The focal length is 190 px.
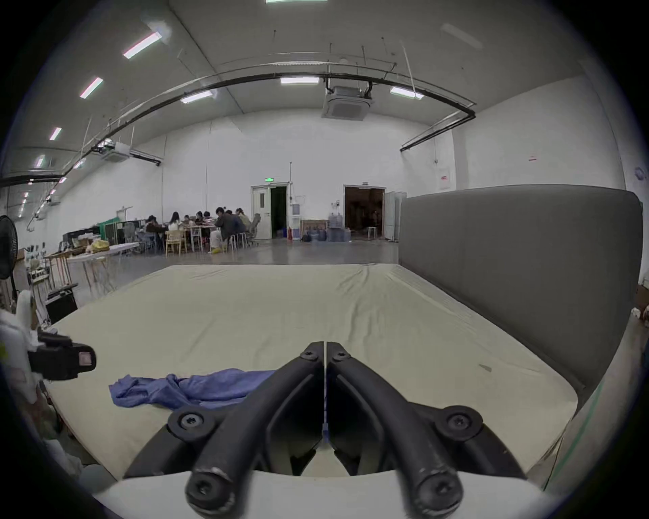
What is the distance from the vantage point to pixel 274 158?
6.45 m

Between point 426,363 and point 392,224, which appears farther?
point 392,224

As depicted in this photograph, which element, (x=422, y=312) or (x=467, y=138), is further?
(x=467, y=138)

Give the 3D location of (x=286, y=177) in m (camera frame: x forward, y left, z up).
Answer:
(6.680, 1.403, 3.056)

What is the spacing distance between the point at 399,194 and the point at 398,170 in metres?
1.59

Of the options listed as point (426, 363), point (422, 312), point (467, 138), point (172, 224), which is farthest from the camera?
point (467, 138)

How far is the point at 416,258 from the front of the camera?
44.39 inches

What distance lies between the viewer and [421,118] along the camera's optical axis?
5.98 meters

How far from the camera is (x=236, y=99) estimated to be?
15.698 ft

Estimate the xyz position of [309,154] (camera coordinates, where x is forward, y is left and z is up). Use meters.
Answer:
(6.537, 0.575, 3.976)

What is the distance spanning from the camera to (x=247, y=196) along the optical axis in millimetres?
6683

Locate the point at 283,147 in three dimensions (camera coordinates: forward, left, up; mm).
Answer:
(6364, 1547, 4255)

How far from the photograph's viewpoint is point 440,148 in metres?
6.39

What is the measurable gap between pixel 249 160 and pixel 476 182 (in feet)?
28.73

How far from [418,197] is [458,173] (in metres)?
7.29

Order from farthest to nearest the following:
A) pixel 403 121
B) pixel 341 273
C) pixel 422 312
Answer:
1. pixel 403 121
2. pixel 341 273
3. pixel 422 312

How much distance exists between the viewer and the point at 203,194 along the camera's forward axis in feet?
21.12

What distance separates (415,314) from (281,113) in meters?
8.20

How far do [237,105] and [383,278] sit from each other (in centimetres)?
780.6

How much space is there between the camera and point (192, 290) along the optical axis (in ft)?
2.86

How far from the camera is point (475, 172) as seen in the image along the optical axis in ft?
17.85

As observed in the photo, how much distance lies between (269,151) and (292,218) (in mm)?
2783

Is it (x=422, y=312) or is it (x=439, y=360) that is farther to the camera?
(x=422, y=312)
